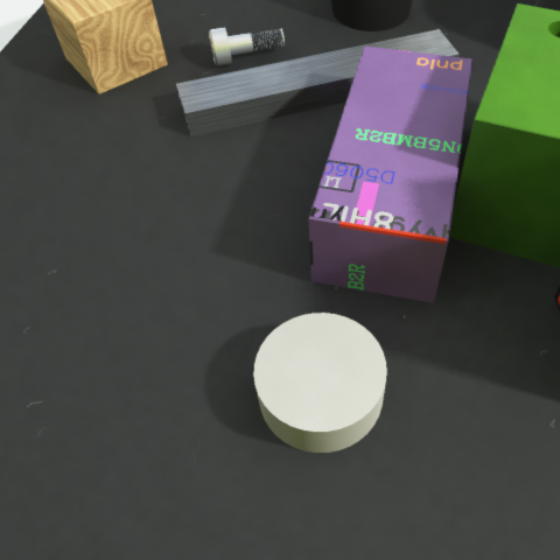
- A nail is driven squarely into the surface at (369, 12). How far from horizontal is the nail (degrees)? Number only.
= 5
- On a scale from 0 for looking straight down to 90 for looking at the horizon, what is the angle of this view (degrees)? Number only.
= 37
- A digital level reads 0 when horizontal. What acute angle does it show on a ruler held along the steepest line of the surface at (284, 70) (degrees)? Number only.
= 0
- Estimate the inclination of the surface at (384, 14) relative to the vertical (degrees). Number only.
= 6
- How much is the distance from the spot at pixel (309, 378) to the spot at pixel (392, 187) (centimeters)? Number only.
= 9.3
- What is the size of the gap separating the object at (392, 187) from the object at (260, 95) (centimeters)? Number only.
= 1.5
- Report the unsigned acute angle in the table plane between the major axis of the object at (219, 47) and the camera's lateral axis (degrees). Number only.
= 12
